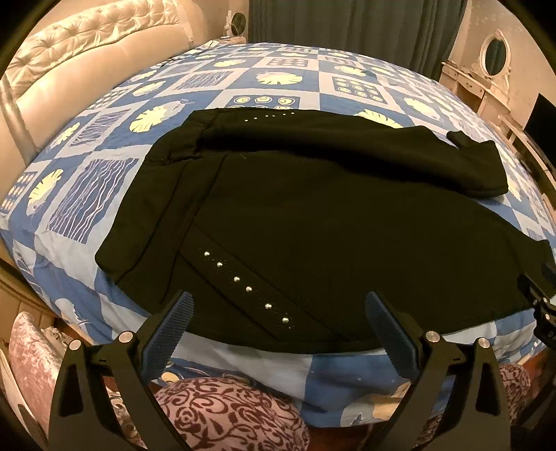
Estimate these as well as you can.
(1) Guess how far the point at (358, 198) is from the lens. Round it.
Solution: 8 inches
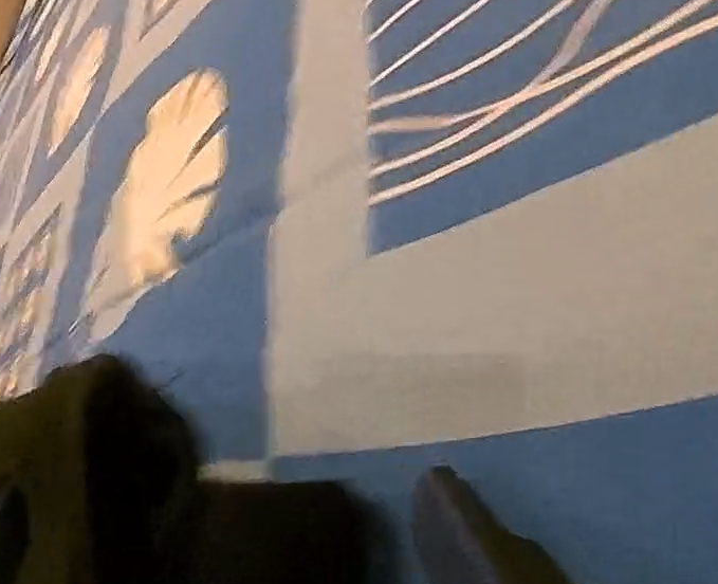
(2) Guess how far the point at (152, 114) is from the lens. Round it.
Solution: 12 inches
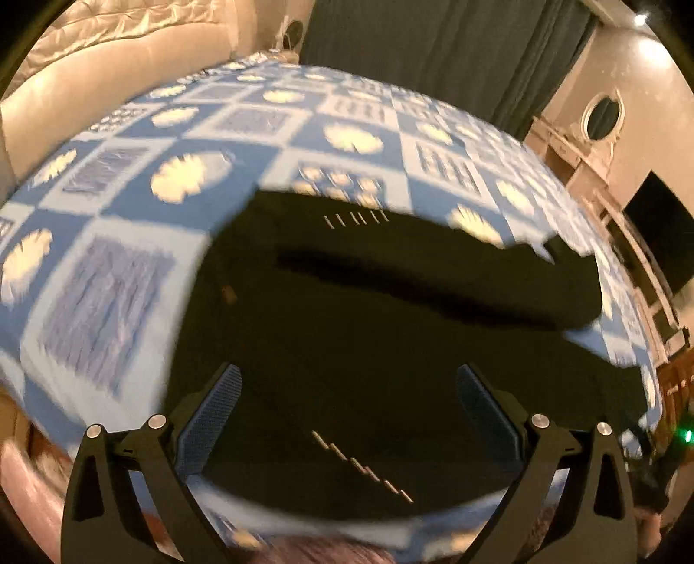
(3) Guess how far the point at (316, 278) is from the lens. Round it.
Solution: 9 inches
